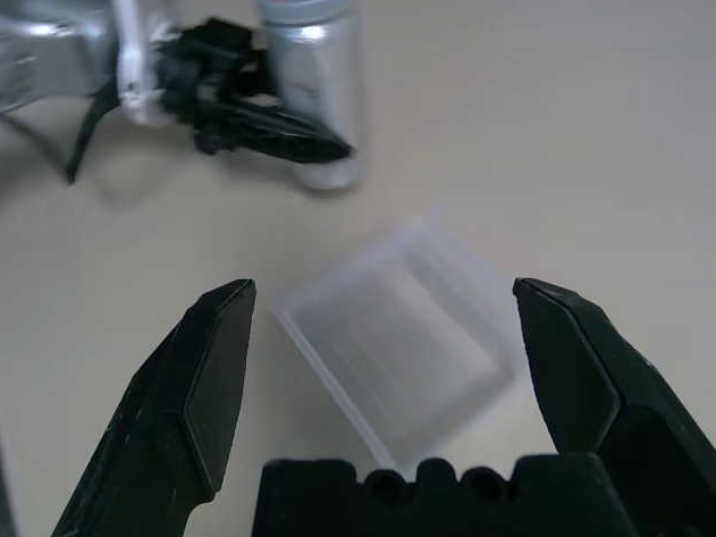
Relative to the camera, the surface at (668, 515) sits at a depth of 7.1 centimeters.
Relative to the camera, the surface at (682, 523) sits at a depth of 6.8 centimeters.
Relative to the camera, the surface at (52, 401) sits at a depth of 23.8 centimeters.
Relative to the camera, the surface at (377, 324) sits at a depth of 25.8 centimeters.
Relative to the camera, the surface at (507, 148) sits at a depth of 34.6 centimeters.
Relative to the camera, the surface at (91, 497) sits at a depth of 6.2 centimeters.
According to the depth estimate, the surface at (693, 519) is 6.7 centimeters from the camera.
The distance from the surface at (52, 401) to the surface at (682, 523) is 27.6 centimeters.
